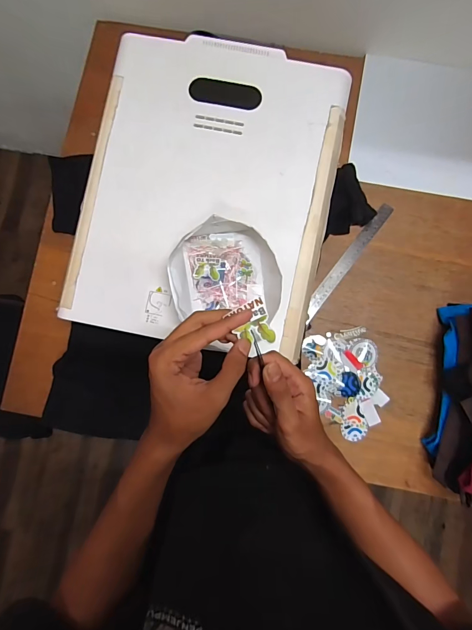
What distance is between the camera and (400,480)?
681 millimetres

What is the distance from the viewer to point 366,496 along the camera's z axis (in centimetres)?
36.4

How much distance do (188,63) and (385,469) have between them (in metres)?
0.84

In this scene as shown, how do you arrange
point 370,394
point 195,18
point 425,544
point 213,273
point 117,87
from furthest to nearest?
point 425,544 > point 195,18 > point 370,394 > point 117,87 > point 213,273

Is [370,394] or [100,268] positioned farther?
[370,394]

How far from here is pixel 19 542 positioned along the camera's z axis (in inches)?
56.97

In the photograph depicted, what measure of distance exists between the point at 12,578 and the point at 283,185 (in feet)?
6.15

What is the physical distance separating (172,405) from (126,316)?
290mm

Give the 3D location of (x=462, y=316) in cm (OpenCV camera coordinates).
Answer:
(42.9, 0.4, 64.2)

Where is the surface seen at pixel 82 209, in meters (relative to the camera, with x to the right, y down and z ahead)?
(-0.262, -0.179, 0.580)

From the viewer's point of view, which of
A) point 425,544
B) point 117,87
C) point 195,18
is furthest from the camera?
point 425,544

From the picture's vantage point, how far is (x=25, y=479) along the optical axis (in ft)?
4.81

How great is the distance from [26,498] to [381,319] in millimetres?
1635

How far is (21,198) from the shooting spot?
1637 millimetres

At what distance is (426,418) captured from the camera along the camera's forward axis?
68.6 centimetres

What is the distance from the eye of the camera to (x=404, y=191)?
728mm

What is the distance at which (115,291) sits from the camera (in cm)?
55.4

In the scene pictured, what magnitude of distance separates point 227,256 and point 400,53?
75.9 centimetres

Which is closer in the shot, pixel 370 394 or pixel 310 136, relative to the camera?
pixel 310 136

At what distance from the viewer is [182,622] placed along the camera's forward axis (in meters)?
0.25

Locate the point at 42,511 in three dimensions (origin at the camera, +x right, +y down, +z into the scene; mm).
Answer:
(-849, 865, 1478)

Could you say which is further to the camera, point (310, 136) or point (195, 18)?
point (195, 18)

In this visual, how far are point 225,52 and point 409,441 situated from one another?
0.80m
